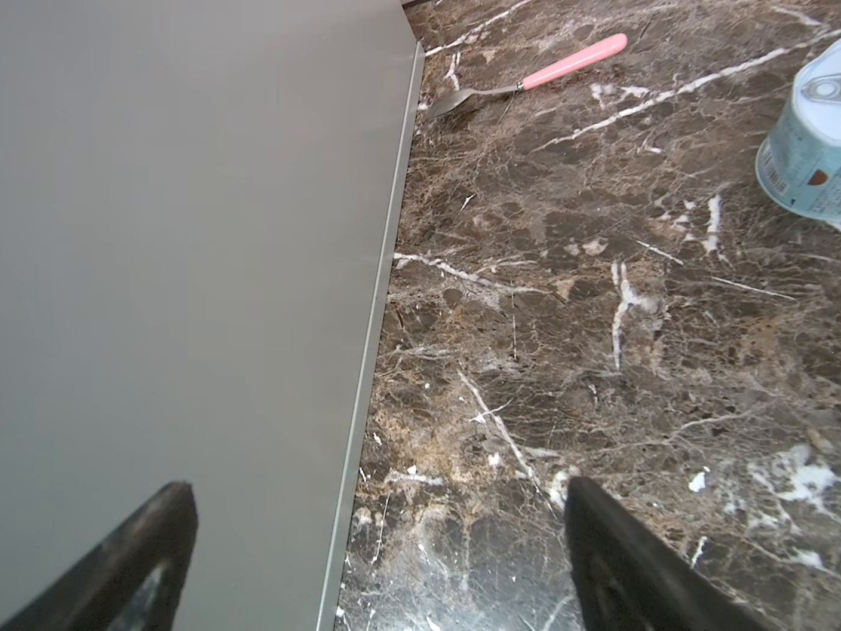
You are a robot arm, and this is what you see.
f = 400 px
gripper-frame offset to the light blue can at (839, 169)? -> 24 centimeters to the right, then 4 centimeters up, then 15 centimeters forward.
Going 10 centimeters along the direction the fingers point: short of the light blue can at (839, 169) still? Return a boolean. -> True
